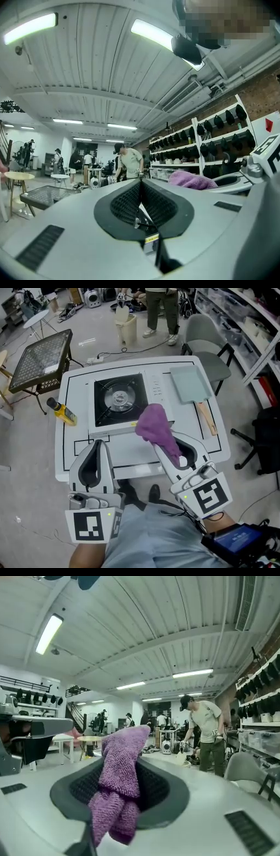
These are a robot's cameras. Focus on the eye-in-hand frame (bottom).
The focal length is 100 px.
(1) Report the depth value at the surface at 160,668. Tell me briefly.
Solution: Depth: 329 centimetres.
(2) How much extra distance from the camera does the surface at 174,653 have compared with the surface at 146,621? Tell me briefly.
Solution: About 103 centimetres.
(3) I'm trying to tell which is farther from the camera, the surface at 52,746 or the surface at 71,651. Answer in a sentence.
Solution: It's the surface at 52,746.
(4) The surface at 69,631 is it farther from camera than the surface at 103,682? Yes or no?
Solution: No
